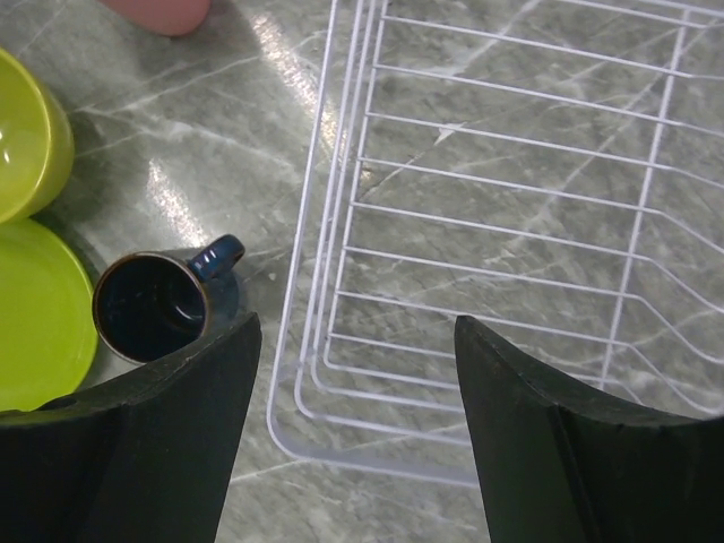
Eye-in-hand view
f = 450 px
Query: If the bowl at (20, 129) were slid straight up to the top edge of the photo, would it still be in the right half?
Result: no
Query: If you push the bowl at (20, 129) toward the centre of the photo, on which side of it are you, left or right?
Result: left
